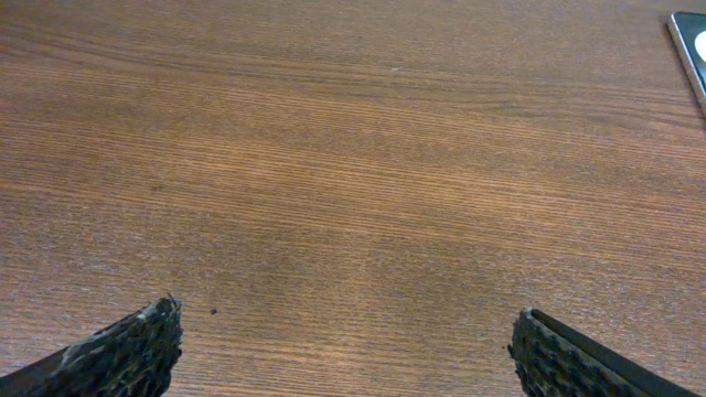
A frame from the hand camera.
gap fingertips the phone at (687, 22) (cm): 39.1
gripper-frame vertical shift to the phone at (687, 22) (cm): 7.4 up
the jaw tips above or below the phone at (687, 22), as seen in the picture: below
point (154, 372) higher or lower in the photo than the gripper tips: lower
